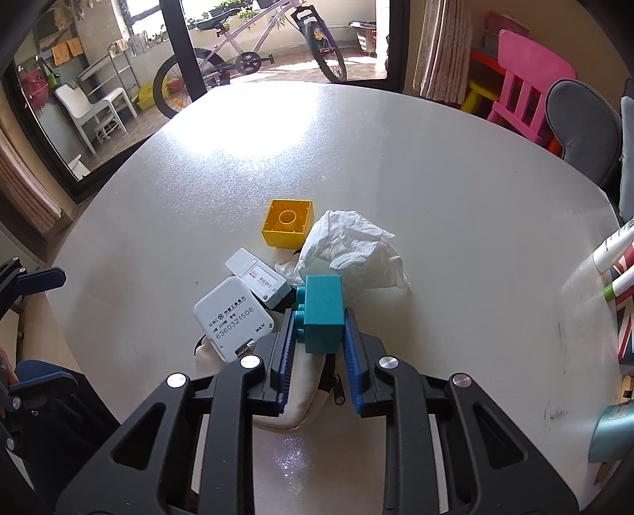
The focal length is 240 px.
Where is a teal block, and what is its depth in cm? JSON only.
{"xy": [323, 313], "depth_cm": 11.2}
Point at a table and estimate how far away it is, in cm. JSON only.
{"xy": [436, 198], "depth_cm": 20.0}
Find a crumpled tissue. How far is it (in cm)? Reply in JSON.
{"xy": [349, 246], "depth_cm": 14.4}
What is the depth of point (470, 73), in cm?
76.2
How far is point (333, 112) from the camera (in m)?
0.29
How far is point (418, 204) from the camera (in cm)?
19.8
